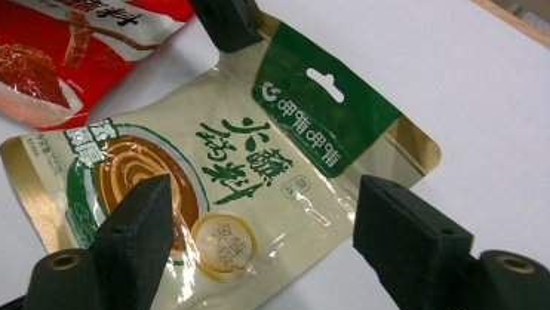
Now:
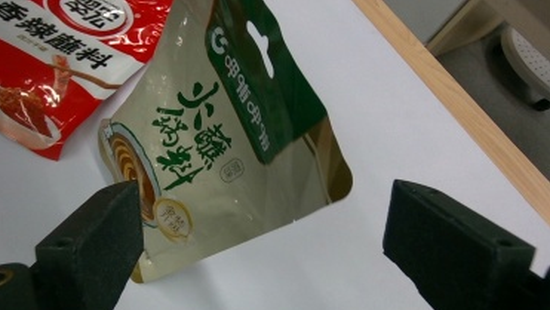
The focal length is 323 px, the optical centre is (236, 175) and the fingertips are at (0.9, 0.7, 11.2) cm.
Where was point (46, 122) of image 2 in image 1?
[61, 87]
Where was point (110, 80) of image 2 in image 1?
[144, 40]
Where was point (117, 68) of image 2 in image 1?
[152, 28]
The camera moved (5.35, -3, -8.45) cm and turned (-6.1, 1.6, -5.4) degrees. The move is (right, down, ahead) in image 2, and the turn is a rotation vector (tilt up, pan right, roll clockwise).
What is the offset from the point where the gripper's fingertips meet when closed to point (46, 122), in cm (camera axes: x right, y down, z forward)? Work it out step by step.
Match in image 1: (61, 87)
Lens distortion: small
With the camera's turn undone = (61, 87) rotated by (6.1, -1.6, 5.4) degrees = (53, 29)
Disparity in y = 29 − 122 = -93 px
Pixels from centre = 29 − 175 = -146 px
Depth = (focal length × move down − pixels from centre × move ahead) / disparity = (323 × (-3) − (-146) × (-8.45)) / (-93) = (-969 − 1233.7) / (-93) = -2202.7 / (-93) = 23.7 cm
Right of the camera ≈ -14.1 cm
Down from the camera ≈ -4.0 cm
Offset = (right, down, depth) − fingertips = (-14.1, -4.0, 23.7) − (0.9, 0.7, 11.2) = (-15.0, -4.7, 12.5) cm
Is that point where the fingertips would close? no
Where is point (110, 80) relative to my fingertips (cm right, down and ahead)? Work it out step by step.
Match in image 1: (144, 40)
Lens distortion: small
With the camera's turn undone = (144, 40) rotated by (6.1, -1.6, 5.4) degrees = (145, -13)
Disparity in y = -13 − 80 = -93 px
Pixels from centre = -13 − 175 = -188 px
Depth = (focal length × move down − pixels from centre × move ahead) / disparity = (323 × (-3) − (-188) × (-8.45)) / (-93) = (-969 − 1588.6) / (-93) = -2557.6 / (-93) = 27.5 cm
Right of the camera = (x − centre x) × depth / focal length = (110 − 236) × 27.5 / 323 = -10.7 cm
Down from the camera = (y − centre y) × depth / focal length = (80 − 175) × 27.5 / 323 = -8.1 cm
Offset = (right, down, depth) − fingertips = (-10.7, -8.1, 27.5) − (0.9, 0.7, 11.2) = (-11.6, -8.8, 16.3) cm
Is that point where the fingertips would close? no
